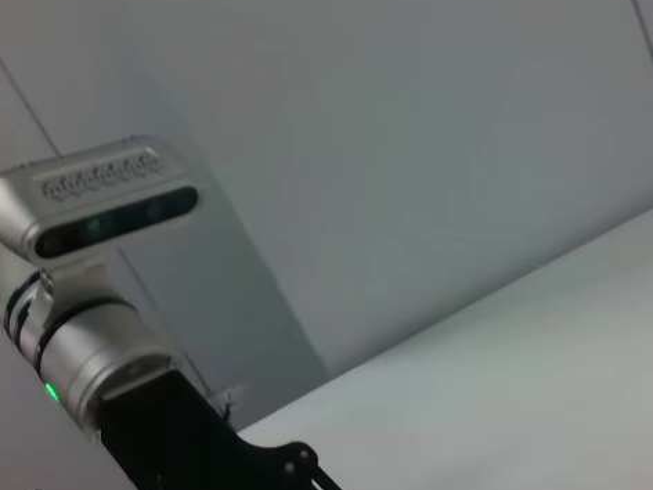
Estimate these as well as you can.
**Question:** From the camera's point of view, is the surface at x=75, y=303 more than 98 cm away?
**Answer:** no

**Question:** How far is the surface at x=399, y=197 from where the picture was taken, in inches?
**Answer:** 28.8 in

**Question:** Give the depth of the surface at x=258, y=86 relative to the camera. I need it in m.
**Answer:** 0.687 m

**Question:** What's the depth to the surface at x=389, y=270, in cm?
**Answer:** 75.3 cm

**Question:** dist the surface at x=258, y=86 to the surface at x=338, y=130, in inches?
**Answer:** 3.0 in

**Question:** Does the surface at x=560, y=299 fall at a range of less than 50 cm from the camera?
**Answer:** no

